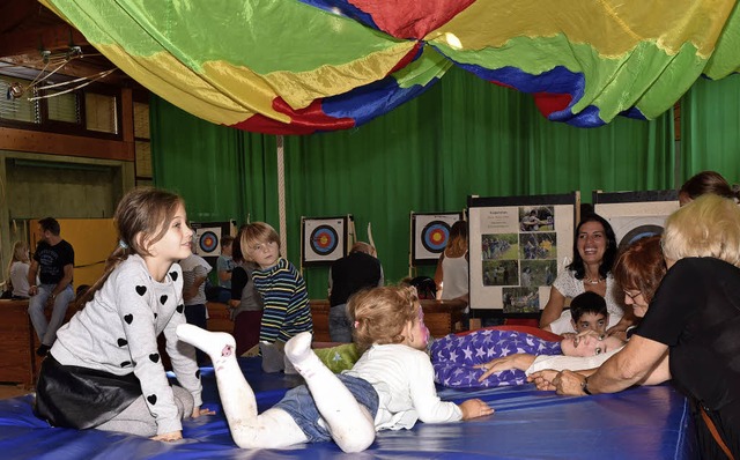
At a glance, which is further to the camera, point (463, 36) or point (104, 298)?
point (463, 36)

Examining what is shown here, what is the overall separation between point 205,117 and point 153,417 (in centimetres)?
138

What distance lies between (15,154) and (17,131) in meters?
0.28

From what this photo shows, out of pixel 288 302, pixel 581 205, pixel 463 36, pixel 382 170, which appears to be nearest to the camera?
pixel 463 36

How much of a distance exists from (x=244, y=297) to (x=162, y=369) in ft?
9.35

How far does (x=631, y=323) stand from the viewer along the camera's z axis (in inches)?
140

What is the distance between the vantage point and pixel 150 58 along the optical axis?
2639mm

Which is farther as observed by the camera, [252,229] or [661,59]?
[252,229]

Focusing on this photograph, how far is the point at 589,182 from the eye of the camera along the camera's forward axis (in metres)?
8.00

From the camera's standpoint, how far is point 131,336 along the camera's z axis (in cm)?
224

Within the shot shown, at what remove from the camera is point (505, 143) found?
27.7ft

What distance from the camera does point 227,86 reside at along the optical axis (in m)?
2.89

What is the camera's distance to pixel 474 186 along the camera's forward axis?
28.3 feet

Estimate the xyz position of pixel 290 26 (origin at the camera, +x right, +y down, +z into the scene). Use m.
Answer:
(-0.31, -0.79, 2.82)

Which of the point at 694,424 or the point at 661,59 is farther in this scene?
the point at 661,59

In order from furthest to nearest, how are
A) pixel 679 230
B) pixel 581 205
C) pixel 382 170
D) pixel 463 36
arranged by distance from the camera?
pixel 382 170 > pixel 581 205 > pixel 463 36 > pixel 679 230

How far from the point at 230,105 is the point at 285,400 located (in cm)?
141

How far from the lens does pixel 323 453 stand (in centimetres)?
195

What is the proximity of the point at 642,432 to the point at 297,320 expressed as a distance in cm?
199

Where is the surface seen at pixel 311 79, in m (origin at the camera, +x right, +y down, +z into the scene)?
(-0.24, -0.63, 3.05)

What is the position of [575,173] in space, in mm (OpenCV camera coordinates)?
(2282, -623, 8094)

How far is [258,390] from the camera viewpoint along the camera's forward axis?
2.87 meters

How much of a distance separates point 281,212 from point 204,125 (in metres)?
6.92
